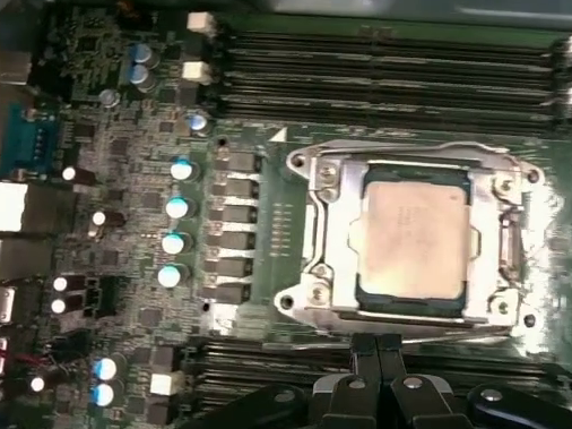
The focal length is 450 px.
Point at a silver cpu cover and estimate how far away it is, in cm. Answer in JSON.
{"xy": [421, 238], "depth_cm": 16.9}
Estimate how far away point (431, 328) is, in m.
0.17
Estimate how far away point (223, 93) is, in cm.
18.2
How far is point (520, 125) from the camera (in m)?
0.18
